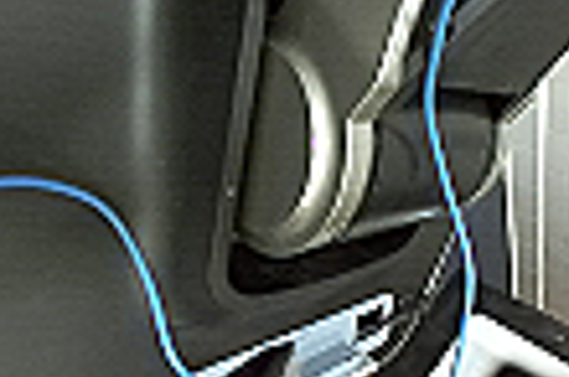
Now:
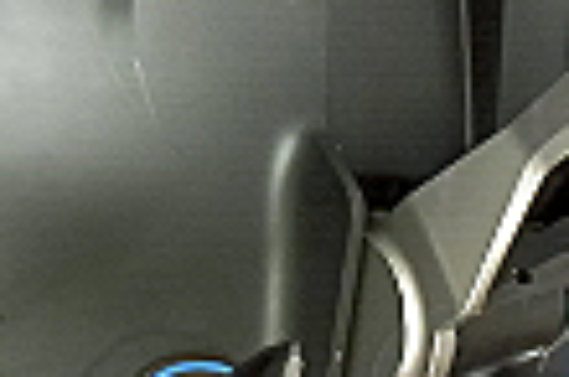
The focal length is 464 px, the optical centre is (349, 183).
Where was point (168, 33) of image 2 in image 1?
out of view
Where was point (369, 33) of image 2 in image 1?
out of view
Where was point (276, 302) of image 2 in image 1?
[152, 123]
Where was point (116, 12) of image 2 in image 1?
out of view
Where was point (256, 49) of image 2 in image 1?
out of view
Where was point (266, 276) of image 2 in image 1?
[137, 88]
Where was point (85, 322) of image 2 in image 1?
out of view
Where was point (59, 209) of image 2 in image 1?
out of view
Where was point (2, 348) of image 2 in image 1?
out of view
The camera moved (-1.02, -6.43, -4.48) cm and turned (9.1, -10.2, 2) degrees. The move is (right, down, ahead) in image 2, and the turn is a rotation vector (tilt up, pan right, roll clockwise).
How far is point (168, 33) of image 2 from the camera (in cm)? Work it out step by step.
In image 1: out of view, so can't triangulate
Depth ≈ 24.8 cm
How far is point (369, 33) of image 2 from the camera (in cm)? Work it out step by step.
In image 1: out of view, so can't triangulate
Depth ≈ 37.7 cm
